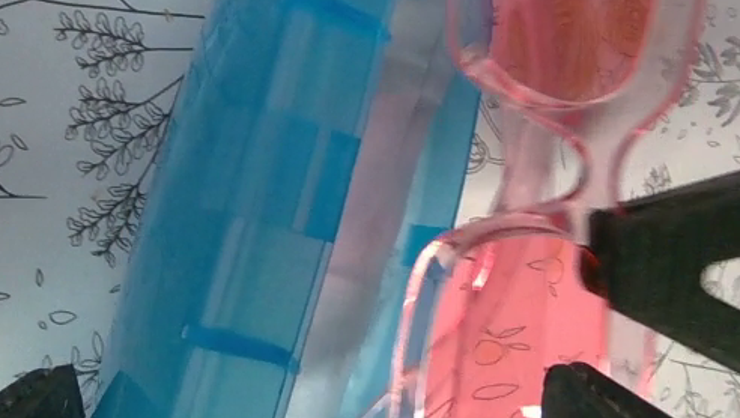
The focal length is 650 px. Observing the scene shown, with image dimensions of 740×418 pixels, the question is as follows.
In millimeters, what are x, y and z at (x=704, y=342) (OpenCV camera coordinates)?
(55, 22, 116)

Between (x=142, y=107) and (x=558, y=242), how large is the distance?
90 millimetres

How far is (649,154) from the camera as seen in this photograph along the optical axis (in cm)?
25.6

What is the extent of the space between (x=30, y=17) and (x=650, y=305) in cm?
12.7

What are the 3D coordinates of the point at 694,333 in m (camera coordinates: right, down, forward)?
(0.053, 0.020, 0.116)

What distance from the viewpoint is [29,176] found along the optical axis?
0.407ft

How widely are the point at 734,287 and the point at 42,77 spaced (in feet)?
0.96

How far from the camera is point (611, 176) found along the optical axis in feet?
0.41

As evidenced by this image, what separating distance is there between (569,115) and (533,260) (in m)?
0.03

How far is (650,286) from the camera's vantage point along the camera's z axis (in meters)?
0.12

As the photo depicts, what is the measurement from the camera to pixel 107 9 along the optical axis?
5.13 inches

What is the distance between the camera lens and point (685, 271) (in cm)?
11.6

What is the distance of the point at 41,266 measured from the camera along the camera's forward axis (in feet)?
0.42

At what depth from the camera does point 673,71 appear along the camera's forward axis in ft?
0.39

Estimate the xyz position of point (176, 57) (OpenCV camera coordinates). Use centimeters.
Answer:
(-4.3, -3.4, 14.1)

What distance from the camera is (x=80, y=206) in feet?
0.43
